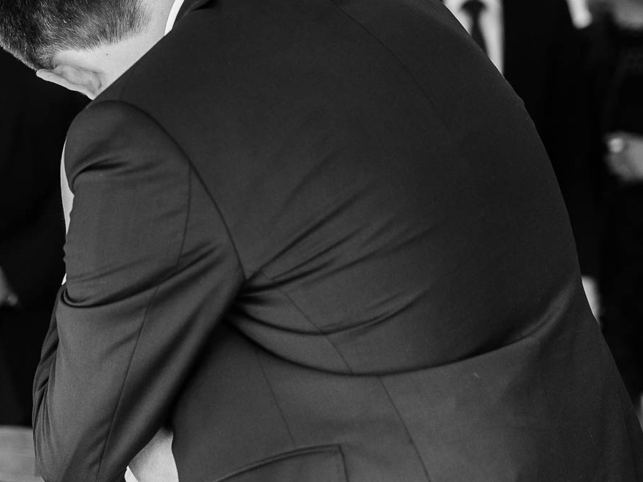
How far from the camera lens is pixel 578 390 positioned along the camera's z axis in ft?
4.94

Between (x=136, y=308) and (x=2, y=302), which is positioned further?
(x=2, y=302)

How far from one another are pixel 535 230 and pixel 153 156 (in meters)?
0.42

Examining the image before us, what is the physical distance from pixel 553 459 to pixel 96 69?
67cm

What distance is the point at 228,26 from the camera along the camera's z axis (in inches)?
54.3

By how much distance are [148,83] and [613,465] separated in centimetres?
67

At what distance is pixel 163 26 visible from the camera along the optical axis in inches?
60.2

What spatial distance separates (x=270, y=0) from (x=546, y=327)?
0.45 meters

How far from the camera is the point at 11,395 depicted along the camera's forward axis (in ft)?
10.4

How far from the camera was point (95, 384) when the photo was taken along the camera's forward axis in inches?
55.7

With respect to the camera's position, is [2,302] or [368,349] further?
[2,302]

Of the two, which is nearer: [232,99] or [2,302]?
[232,99]

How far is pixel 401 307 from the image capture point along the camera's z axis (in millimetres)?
1365

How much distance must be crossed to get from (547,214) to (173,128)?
0.43m

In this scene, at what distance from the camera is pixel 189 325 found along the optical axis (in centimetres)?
137

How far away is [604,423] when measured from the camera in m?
1.55

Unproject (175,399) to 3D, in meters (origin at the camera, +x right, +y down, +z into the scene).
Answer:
(-0.16, 0.17, 1.48)

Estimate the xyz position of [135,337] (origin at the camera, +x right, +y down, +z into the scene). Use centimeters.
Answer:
(-19, 10, 138)

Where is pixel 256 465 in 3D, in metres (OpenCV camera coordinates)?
(-0.07, 0.23, 1.40)

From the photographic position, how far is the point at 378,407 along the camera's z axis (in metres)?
1.39

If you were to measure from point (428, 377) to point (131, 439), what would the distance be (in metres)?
0.32
